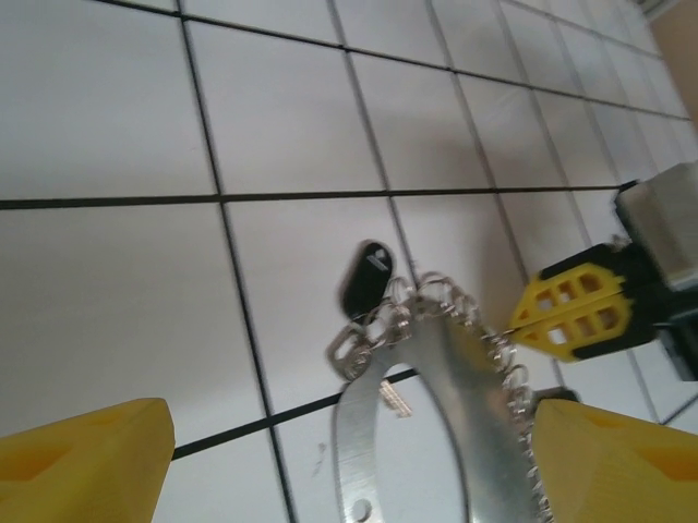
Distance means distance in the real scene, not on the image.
- point-to-point distance the spot at (434, 503)–the spot at (289, 105): 0.216 m
- the spot at (444, 432) z distance from camera: 0.221 m
- the spot at (574, 210) camera depth: 0.357 m
- d(the spot at (574, 210), the spot at (444, 432)): 0.235 m
- depth of the spot at (434, 503): 0.205 m
